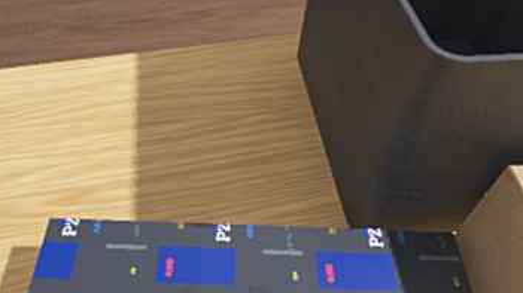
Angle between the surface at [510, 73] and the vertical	0 degrees
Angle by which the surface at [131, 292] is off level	0 degrees
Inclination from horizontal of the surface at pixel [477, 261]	90 degrees
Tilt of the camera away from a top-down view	39 degrees
